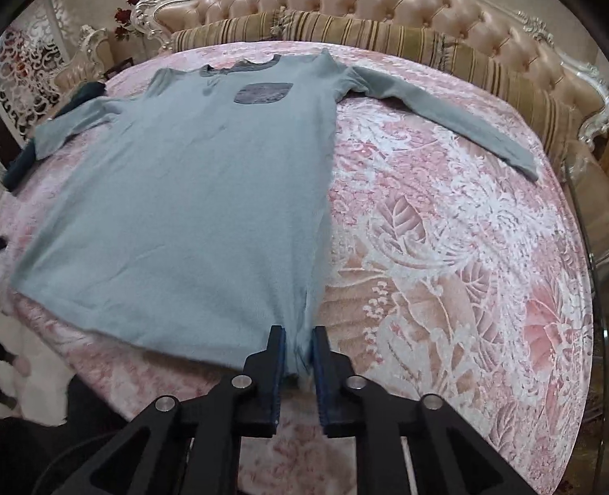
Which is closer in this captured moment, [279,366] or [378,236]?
[279,366]

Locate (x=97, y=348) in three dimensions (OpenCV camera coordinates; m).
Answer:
(-0.156, 0.073, 0.130)

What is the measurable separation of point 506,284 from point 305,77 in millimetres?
354

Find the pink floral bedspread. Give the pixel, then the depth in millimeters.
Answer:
[442, 252], 165 millimeters

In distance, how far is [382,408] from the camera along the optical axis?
0.199 feet

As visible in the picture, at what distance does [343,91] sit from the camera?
0.273 metres

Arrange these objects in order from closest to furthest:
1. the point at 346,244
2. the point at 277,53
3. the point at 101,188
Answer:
the point at 346,244
the point at 101,188
the point at 277,53

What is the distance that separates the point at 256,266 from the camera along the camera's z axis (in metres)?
0.157

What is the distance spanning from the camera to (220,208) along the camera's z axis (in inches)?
7.26

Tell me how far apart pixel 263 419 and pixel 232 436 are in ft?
0.039

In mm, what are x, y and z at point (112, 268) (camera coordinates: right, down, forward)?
(-157, 13, 162)

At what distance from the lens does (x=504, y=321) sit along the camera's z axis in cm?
13.6

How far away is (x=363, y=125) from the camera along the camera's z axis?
0.807ft

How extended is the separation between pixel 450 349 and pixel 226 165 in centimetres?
22.7

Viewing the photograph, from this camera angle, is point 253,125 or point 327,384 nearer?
point 327,384

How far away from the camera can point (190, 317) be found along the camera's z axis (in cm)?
14.1

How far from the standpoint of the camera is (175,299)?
14.7 centimetres

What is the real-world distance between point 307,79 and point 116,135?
29.6 centimetres
